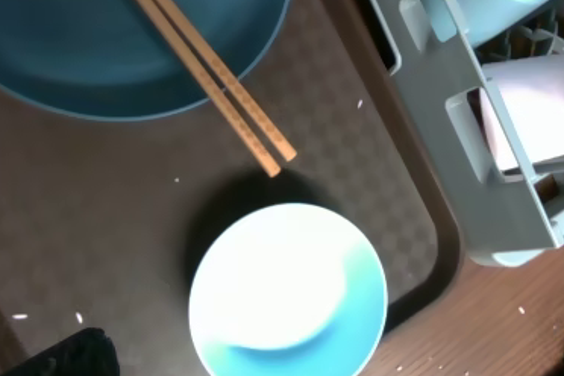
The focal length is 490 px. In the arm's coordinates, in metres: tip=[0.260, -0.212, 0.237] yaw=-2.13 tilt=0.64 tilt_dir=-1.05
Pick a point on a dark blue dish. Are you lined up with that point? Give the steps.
Dark blue dish: pixel (23, 0)
Going straight down, the gripper lands at: (218, 267)
Error right in the picture: about -0.120 m
Error up in the picture: about 0.160 m
Picture right, in the arm's axes = (cos(yaw), sin(yaw)) = (cos(-2.13), sin(-2.13)) = (-0.531, -0.848)
Picture up, in the arm's axes = (-sin(yaw), cos(yaw)) = (0.848, -0.531)
Move = error right * picture right + error up * picture up = -0.120 * (-0.531, -0.848) + 0.160 * (0.848, -0.531) = (0.199, 0.017) m
Target = tip + move = (0.260, -0.212) + (0.199, 0.017) = (0.459, -0.195) m
Distance to move = sqrt(0.199^2 + 0.017^2) = 0.200 m
Lined up (within 0.02 m)? 0.200 >= 0.02, so no
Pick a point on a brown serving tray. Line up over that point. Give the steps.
Brown serving tray: pixel (67, 209)
Going straight down, the gripper lands at: (218, 267)
Error right in the picture: about -0.089 m
Error up in the picture: about 0.034 m
Picture right, in the arm's axes = (cos(yaw), sin(yaw)) = (cos(-2.13), sin(-2.13)) = (-0.531, -0.848)
Picture up, in the arm's axes = (-sin(yaw), cos(yaw)) = (0.848, -0.531)
Move = error right * picture right + error up * picture up = -0.089 * (-0.531, -0.848) + 0.034 * (0.848, -0.531) = (0.076, 0.057) m
Target = tip + move = (0.260, -0.212) + (0.076, 0.057) = (0.336, -0.155) m
Distance to move = sqrt(0.076^2 + 0.057^2) = 0.095 m
Lined up to begin with (within 0.02 m)? 0.095 >= 0.02, so no
